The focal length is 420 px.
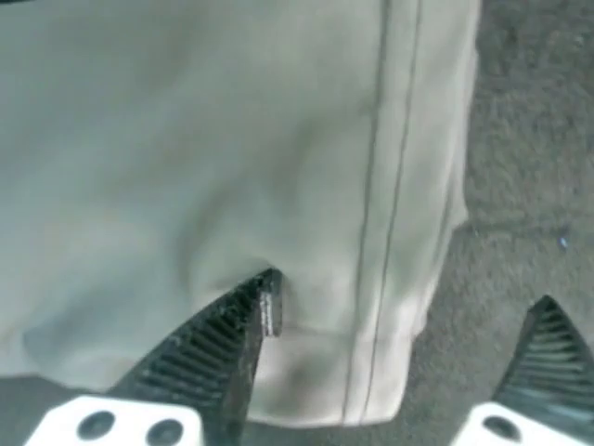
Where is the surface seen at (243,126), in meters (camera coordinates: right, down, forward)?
(-0.020, -0.030, 0.128)

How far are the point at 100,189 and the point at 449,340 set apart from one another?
143mm

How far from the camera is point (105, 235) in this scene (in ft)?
0.45

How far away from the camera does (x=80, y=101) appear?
124 millimetres

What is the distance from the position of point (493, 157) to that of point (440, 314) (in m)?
0.07

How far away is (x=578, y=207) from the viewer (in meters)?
0.14

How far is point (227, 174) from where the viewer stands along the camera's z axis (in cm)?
13.3

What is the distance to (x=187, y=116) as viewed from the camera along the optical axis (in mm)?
127

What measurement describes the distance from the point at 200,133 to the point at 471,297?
11.8 cm

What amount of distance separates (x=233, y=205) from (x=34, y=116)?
0.06 m

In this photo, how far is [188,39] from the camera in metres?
0.12

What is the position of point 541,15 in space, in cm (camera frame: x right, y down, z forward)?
(6.7, -6.0, 12.0)

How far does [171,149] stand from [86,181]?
0.094ft

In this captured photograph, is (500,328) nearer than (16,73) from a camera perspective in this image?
No

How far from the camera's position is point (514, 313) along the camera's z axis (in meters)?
0.17

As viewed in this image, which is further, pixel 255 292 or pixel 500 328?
pixel 500 328

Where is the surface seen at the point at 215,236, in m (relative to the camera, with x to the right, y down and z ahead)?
(-0.031, 0.004, 0.140)

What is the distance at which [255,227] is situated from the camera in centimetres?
13.9

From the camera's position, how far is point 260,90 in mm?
124

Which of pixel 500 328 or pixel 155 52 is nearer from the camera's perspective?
pixel 155 52

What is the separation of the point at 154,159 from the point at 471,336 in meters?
0.14
